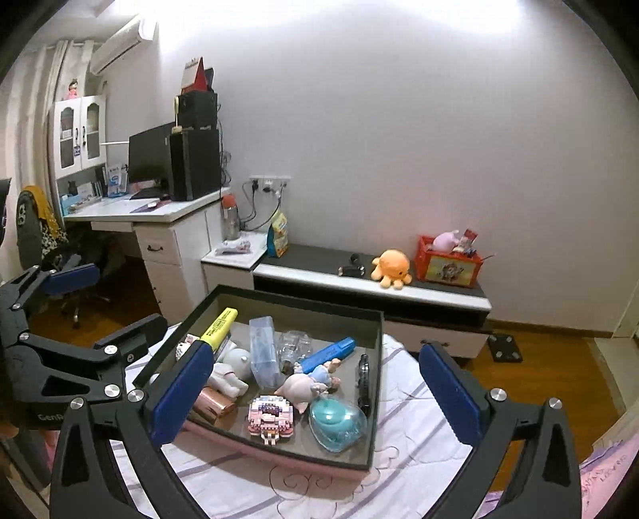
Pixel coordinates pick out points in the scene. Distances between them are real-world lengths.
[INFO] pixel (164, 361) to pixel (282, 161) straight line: 120 centimetres
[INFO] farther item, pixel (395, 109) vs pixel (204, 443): pixel (395, 109)
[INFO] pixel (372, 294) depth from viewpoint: 104 centimetres
